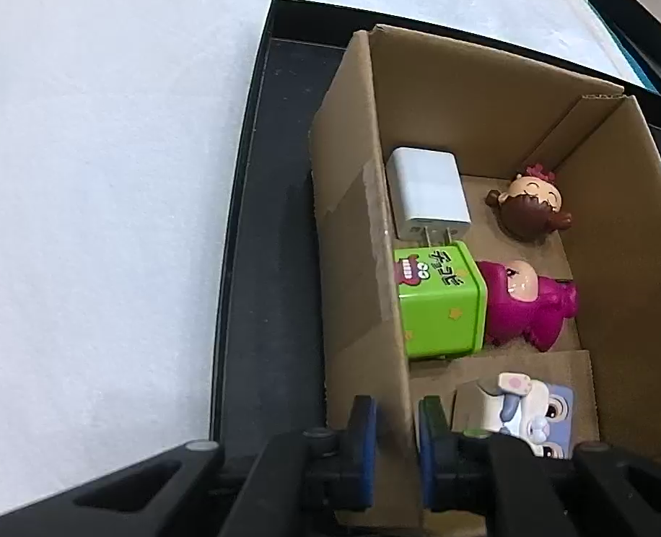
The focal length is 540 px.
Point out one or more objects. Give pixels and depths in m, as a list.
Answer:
- open cardboard box (642, 268): 0.235 m
- white charger (427, 196): 0.271 m
- shallow black tray (276, 231): 0.278 m
- green cube (441, 297): 0.217 m

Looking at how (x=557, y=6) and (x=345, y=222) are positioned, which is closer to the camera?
(x=345, y=222)

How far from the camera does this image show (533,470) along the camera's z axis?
79 mm

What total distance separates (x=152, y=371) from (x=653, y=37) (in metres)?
0.571

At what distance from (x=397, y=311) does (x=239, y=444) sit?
11.8cm

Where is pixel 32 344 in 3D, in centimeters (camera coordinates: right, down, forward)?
(-14.4, 3.5, 22.8)

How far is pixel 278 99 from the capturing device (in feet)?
1.036

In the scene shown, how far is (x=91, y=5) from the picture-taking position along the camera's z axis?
12.44 inches

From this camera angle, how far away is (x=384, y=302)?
162 millimetres

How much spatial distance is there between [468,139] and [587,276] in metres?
0.102

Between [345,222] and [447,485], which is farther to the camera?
[345,222]

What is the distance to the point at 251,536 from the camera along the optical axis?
0.210 feet

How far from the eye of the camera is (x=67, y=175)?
0.266 metres

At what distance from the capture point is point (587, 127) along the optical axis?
26.9 cm

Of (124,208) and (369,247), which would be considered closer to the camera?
(369,247)

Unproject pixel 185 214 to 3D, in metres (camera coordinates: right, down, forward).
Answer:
(-0.076, -0.028, 0.272)

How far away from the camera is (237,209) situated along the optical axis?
0.264 m

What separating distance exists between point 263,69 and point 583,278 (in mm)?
226
